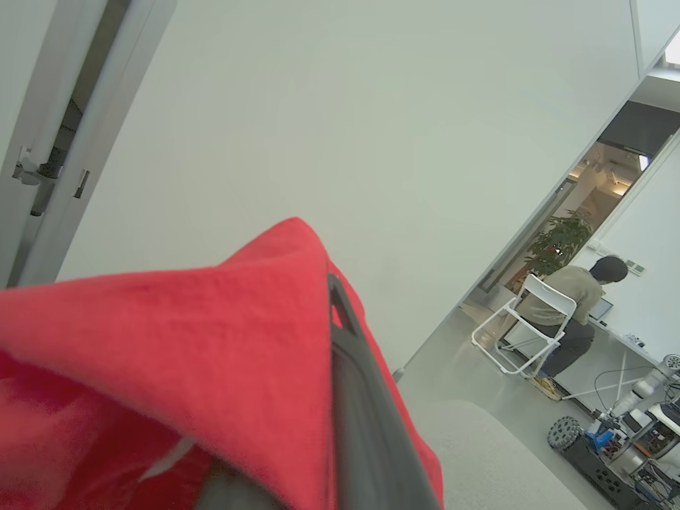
Report the depth value at the spot at (x=121, y=213).
[A] 0.9 m
[B] 0.1 m
[C] 0.4 m
[D] 0.2 m
Answer:
[C]
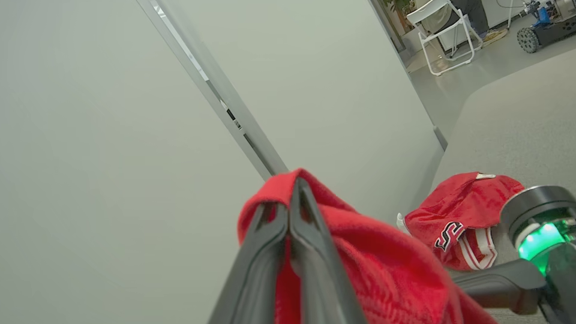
Report the depth value at the wheeled cart near (x=573, y=18).
[A] 2.0 m
[B] 3.6 m
[C] 1.1 m
Answer:
[A]
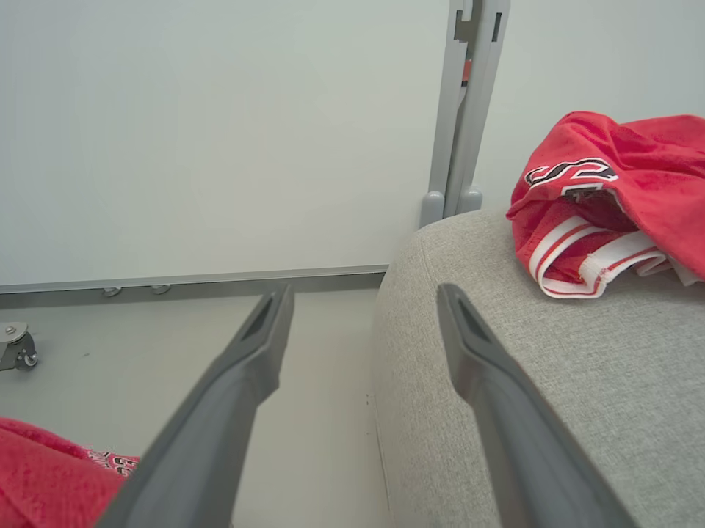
Report the depth value at the seat near (x=631, y=382). No need to be exact.
Answer:
0.2 m.
